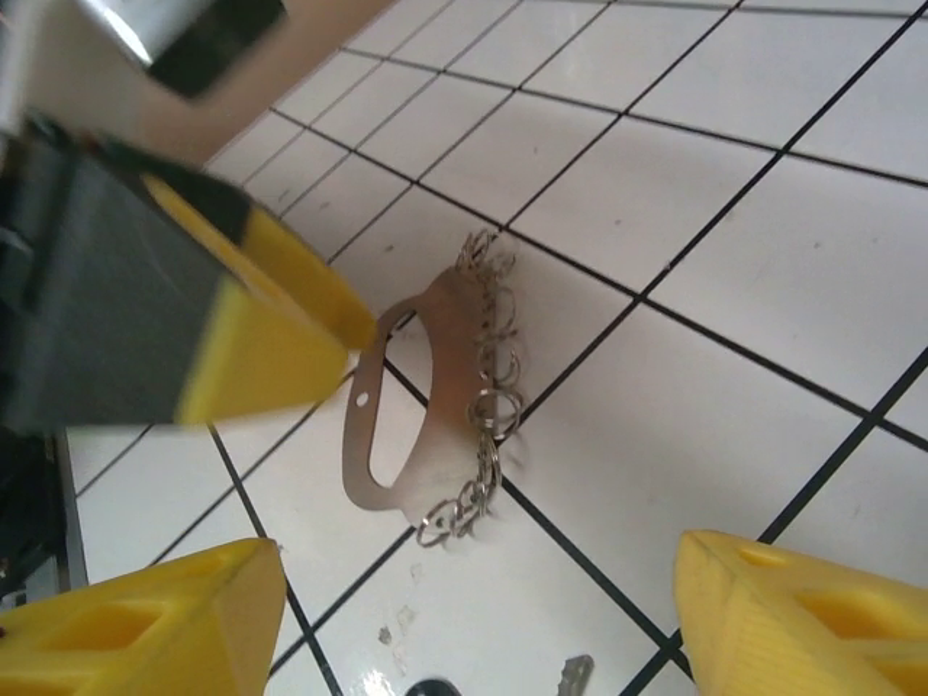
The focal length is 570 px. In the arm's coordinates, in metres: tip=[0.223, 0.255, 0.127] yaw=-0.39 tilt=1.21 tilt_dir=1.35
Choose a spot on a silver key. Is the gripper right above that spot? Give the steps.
Silver key: at (577, 667)
Spot straight below the gripper: (630, 693)
Offset right in the picture ≈ -0.015 m
Offset up in the picture ≈ 0.009 m
Picture right, in the arm's axes = (cos(yaw), sin(yaw)) = (cos(-0.39), sin(-0.39)) = (0.925, -0.380)
Picture up, in the arm's axes = (-sin(yaw), cos(yaw)) = (0.380, 0.925)
Move = offset right * picture right + offset up * picture up = -0.015 * (0.925, -0.380) + 0.009 * (0.380, 0.925) = (-0.010, 0.014) m
Goal = tip + move = (0.223, 0.255) + (-0.010, 0.014) = (0.213, 0.269) m
Length of the move = sqrt((-0.010)^2 + 0.014^2) = 0.017 m
Lined up (within 0.02 m)? 0.017 < 0.02, so yes
